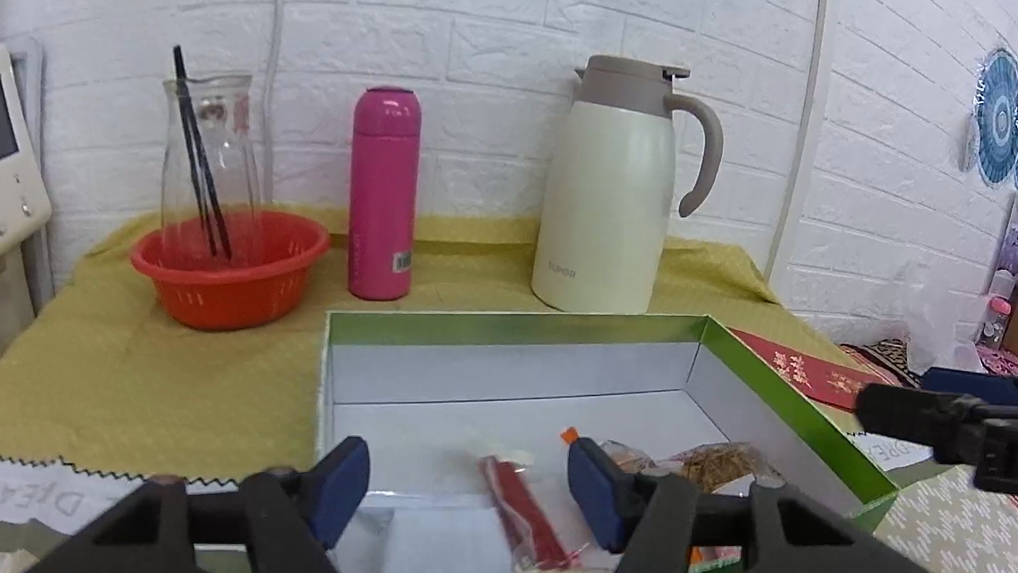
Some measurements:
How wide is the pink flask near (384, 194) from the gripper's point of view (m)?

0.063 metres

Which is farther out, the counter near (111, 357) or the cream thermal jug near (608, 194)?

the cream thermal jug

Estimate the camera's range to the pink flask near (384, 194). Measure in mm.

458 millimetres

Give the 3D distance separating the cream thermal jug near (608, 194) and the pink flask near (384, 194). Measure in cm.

20.3 centimetres

